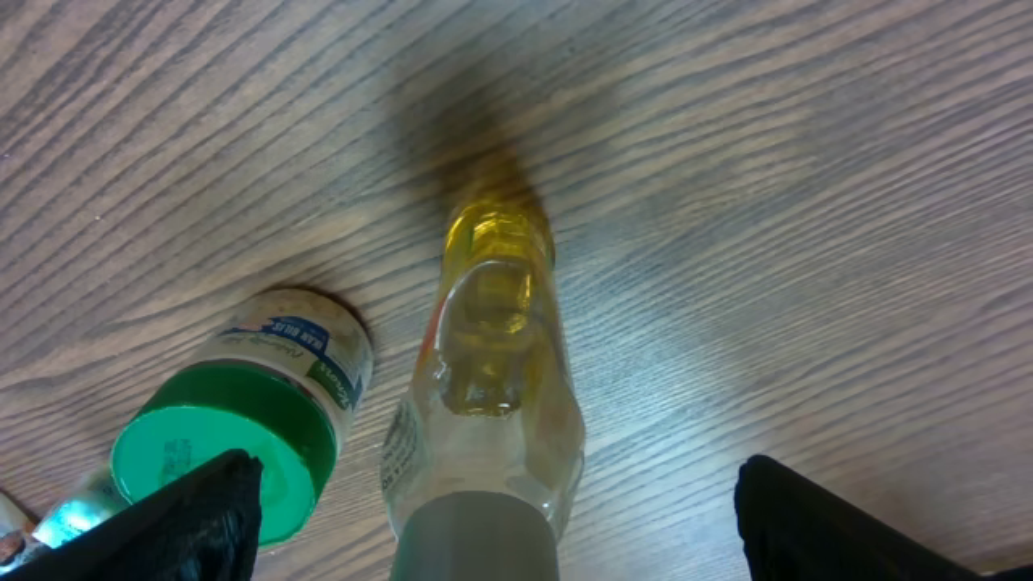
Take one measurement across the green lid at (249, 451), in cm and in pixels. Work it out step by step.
Real size ≈ 6.0 cm
Endpoints: (138, 415), (327, 477)
Apparent size = √((327 - 138)² + (477 - 415)²) = 199 px
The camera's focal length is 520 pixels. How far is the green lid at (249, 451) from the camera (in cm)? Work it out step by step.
Depth = focal length · real size / apparent size = 520 · 6.0 / 199 = 15.7 cm
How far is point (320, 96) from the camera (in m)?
0.198
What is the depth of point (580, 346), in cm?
24.6
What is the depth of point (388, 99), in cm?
19.9
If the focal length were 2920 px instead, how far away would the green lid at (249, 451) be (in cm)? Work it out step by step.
Depth = focal length · real size / apparent size = 2920 · 6.0 / 199 = 88.0 cm
